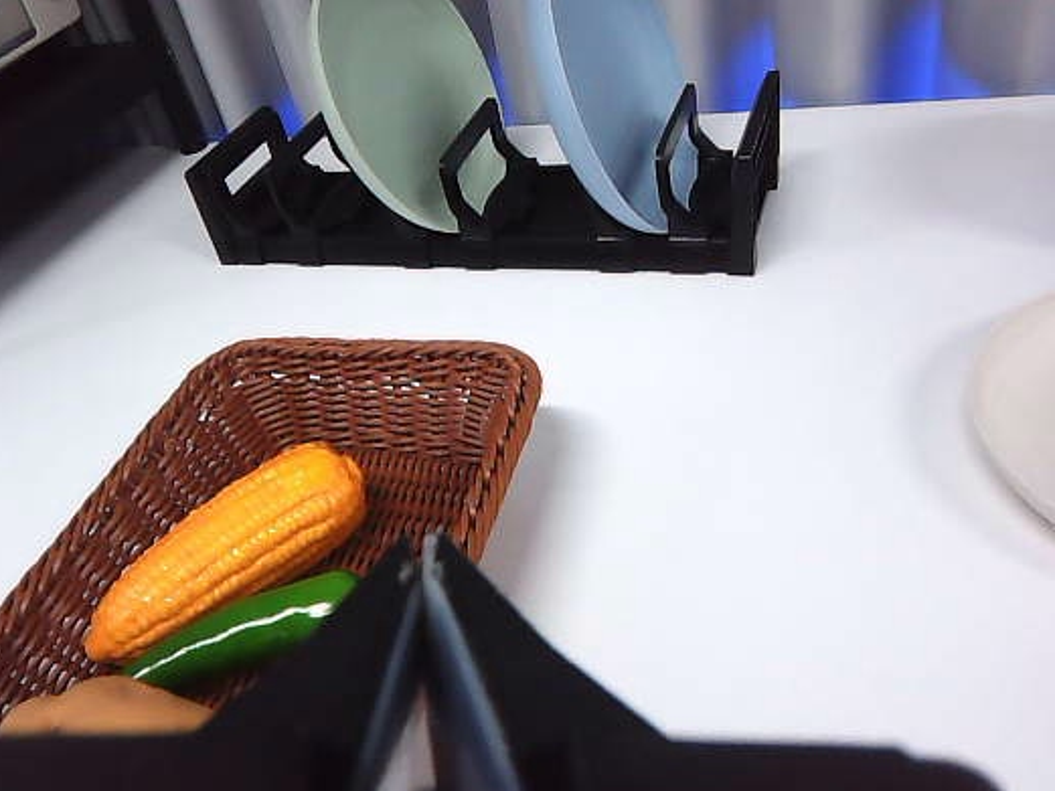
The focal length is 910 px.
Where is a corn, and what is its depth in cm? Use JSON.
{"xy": [260, 533], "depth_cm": 40.0}
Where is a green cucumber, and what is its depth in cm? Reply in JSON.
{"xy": [252, 630], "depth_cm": 37.6}
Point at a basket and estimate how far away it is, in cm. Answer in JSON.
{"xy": [432, 417], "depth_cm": 46.8}
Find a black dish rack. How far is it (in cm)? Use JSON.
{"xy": [296, 213], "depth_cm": 71.4}
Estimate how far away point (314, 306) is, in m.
0.656
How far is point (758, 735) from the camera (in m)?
0.341
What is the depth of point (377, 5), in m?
0.644
